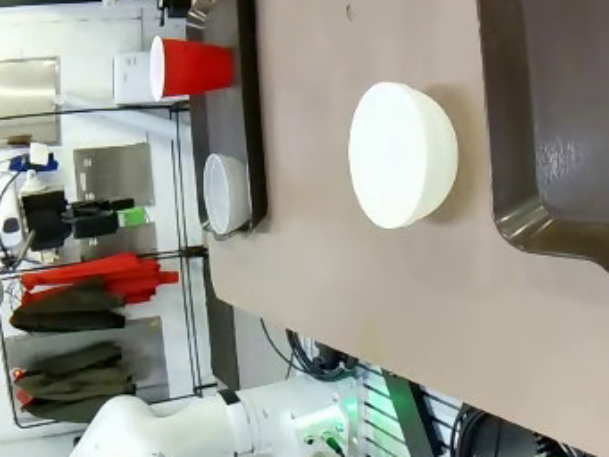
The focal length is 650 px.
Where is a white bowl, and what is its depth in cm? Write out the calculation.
Pixel: (404, 138)
Edge pixels: (403, 84), (403, 225)
Span in the image = 225 − 84 = 141 px
Physical span ≈ 10.4 cm
Distance = focal length × physical span ÷ span in the image = 650 × 10.4 ÷ 141 = 47.9 cm
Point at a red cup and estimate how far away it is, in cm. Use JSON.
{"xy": [184, 66], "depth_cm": 86.5}
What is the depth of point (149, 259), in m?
4.316
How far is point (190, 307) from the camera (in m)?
4.591
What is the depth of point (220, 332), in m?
4.611
